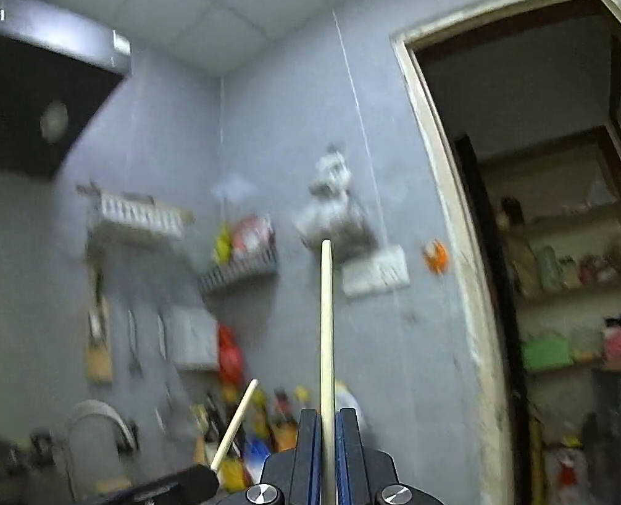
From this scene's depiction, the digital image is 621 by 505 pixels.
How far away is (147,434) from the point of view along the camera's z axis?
2.754 ft

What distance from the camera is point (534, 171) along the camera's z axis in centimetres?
192.5

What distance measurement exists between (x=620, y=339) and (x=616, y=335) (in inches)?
1.55

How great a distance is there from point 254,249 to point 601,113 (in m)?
2.01

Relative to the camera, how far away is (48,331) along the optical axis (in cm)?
73.0

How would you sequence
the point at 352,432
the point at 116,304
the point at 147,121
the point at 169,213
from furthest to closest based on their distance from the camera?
the point at 147,121, the point at 169,213, the point at 116,304, the point at 352,432

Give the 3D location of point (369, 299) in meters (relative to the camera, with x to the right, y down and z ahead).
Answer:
(0.144, 0.112, 0.917)

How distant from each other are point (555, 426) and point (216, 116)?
2184mm

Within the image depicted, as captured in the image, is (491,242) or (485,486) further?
(491,242)

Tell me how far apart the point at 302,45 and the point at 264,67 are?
0.18 m

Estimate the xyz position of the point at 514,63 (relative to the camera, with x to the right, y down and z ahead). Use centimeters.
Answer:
(95.5, -96.8, 148.8)

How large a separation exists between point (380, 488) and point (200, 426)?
1.04 metres

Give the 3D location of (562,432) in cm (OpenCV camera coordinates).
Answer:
(131.0, 86.8, 147.8)

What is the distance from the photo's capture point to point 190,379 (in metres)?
1.01

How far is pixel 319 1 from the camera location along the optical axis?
48.70 inches

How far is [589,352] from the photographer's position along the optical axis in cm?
148.3

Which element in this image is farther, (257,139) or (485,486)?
(257,139)

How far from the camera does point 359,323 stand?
917mm

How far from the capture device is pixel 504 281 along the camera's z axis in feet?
4.94

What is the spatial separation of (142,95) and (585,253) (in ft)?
7.19

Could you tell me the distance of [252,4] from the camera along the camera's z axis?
121.3 cm

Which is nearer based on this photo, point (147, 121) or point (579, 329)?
point (147, 121)

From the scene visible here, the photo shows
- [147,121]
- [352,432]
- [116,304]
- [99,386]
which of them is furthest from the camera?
[147,121]
